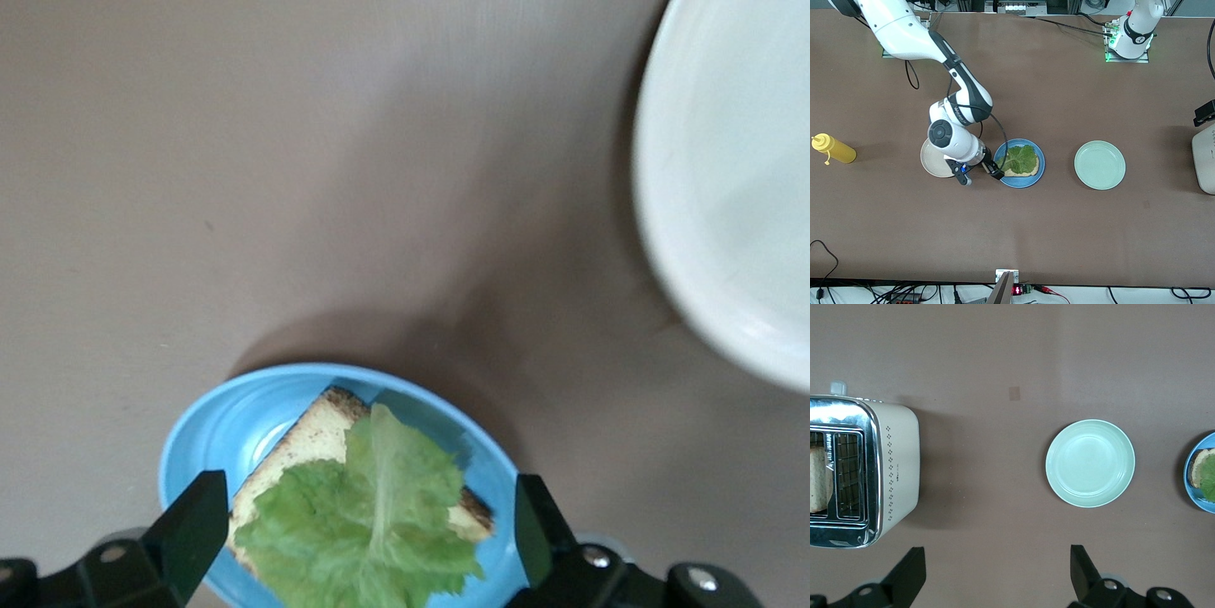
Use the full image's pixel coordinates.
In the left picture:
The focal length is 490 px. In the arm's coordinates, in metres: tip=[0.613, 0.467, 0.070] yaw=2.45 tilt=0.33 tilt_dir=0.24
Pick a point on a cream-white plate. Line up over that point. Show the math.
Cream-white plate: pixel (733, 191)
Spot straight below the gripper: (399, 416)
Gap right in the picture ≈ 0.116 m
Gap up in the picture ≈ 0.089 m
Picture right, in the arm's axes = (cos(yaw), sin(yaw)) = (cos(2.45), sin(2.45)) = (-0.770, 0.638)
Picture up, in the arm's axes = (-sin(yaw), cos(yaw)) = (-0.638, -0.770)
Move = gap right × picture right + gap up × picture up = 0.116 × (-0.770, 0.638) + 0.089 × (-0.638, -0.770) = (-0.146, 0.005) m
New position = tip + move = (0.613, 0.467) + (-0.146, 0.005) = (0.467, 0.472) m
Length of the move = √((-0.146)² + 0.005²) = 0.146 m
Lined up to begin with (within 0.02 m)? 0.146 ≥ 0.02, so no
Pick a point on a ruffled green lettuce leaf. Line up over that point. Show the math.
Ruffled green lettuce leaf: pixel (367, 526)
Spot straight below the gripper: (399, 416)
Gap right in the picture ≈ -0.016 m
Gap up in the picture ≈ -0.061 m
Picture right, in the arm's axes = (cos(yaw), sin(yaw)) = (cos(2.45), sin(2.45)) = (-0.770, 0.638)
Picture up, in the arm's axes = (-sin(yaw), cos(yaw)) = (-0.638, -0.770)
Move = gap right × picture right + gap up × picture up = -0.016 × (-0.770, 0.638) + (-0.061) × (-0.638, -0.770) = (0.051, 0.037) m
New position = tip + move = (0.613, 0.467) + (0.051, 0.037) = (0.664, 0.504) m
Length of the move = √(0.051² + 0.037²) = 0.063 m
Lined up to begin with (within 0.02 m)? 0.063 ≥ 0.02, so no
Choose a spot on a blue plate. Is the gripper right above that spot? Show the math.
Blue plate: pixel (201, 437)
Spot straight below the gripper: (399, 416)
Gap right in the picture ≈ -0.109 m
Gap up in the picture ≈ -0.039 m
Picture right, in the arm's axes = (cos(yaw), sin(yaw)) = (cos(2.45), sin(2.45)) = (-0.770, 0.638)
Picture up, in the arm's axes = (-sin(yaw), cos(yaw)) = (-0.638, -0.770)
Move = gap right × picture right + gap up × picture up = -0.109 × (-0.770, 0.638) + (-0.039) × (-0.638, -0.770) = (0.109, -0.040) m
New position = tip + move = (0.613, 0.467) + (0.109, -0.040) = (0.722, 0.427) m
Length of the move = √(0.109² + (-0.040)²) = 0.116 m
Lined up (within 0.02 m)? 0.116 ≥ 0.02, so no
